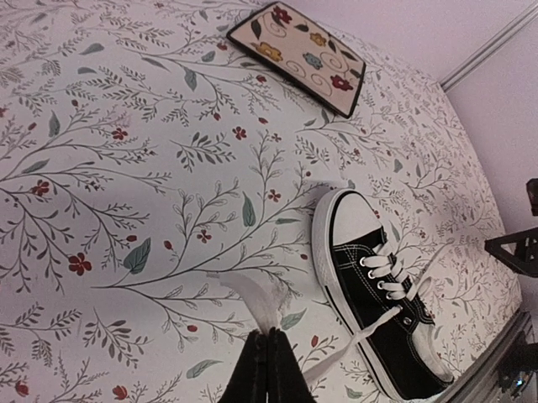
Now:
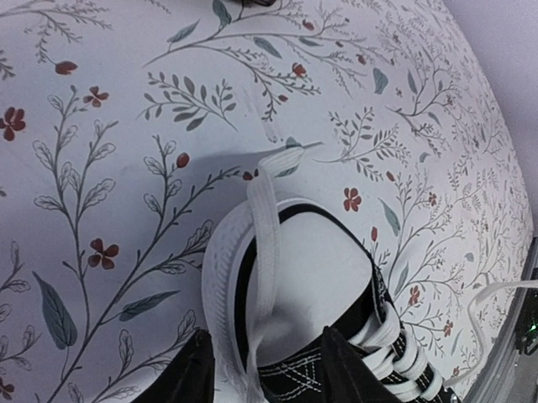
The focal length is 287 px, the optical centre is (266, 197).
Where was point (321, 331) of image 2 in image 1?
[360, 236]
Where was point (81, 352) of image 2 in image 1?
[254, 230]
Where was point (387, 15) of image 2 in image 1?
[410, 129]
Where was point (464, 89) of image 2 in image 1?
[460, 182]
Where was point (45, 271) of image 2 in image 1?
[248, 193]
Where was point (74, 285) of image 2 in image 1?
[260, 202]
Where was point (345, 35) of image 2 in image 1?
[381, 139]
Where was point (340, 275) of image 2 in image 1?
[368, 219]
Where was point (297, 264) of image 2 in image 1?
[353, 208]
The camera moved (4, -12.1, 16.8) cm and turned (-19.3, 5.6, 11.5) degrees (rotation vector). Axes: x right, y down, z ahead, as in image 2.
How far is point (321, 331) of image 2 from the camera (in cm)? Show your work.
Match in image 1: (360, 236)
Lens distortion: too large to triangulate
Estimated depth: about 10.2 cm
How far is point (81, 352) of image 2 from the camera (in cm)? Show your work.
Match in image 1: (254, 230)
Lens distortion: too large to triangulate
Estimated depth: about 9.4 cm
